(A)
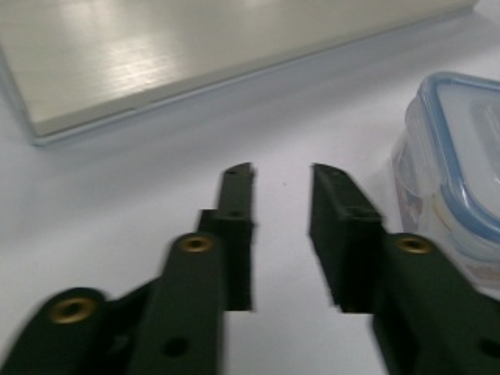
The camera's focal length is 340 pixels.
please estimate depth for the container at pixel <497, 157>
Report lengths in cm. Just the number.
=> 13.1
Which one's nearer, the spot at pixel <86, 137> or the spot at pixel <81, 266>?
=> spot at pixel <81, 266>
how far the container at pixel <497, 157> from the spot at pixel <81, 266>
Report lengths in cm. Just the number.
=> 17.0
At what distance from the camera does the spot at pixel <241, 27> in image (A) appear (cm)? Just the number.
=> 23.3
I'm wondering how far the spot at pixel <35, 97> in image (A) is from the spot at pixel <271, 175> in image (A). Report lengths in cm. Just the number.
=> 12.6
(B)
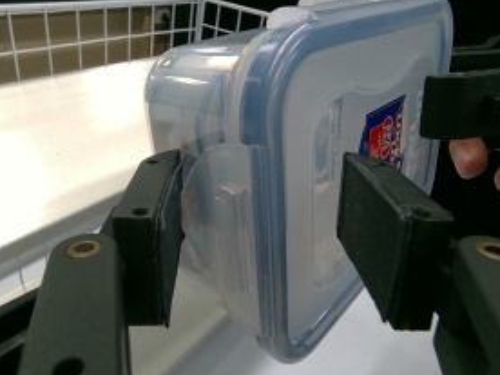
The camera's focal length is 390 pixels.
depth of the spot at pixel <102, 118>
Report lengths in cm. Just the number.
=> 23.9
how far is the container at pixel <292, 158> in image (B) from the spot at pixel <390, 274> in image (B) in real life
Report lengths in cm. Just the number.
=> 3.4
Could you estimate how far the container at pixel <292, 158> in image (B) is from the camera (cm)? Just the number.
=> 9.5
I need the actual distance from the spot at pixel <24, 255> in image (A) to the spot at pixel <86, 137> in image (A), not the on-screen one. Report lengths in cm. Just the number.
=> 6.8
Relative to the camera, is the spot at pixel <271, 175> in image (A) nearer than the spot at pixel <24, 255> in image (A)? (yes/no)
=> No.
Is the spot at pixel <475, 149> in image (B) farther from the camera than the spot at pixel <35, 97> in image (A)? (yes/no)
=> Yes.
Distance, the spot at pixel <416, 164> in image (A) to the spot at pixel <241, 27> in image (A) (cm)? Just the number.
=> 15.3
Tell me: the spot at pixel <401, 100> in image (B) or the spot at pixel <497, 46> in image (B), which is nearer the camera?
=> spot at pixel <401, 100> in image (B)
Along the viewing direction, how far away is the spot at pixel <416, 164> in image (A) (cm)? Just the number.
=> 14.8
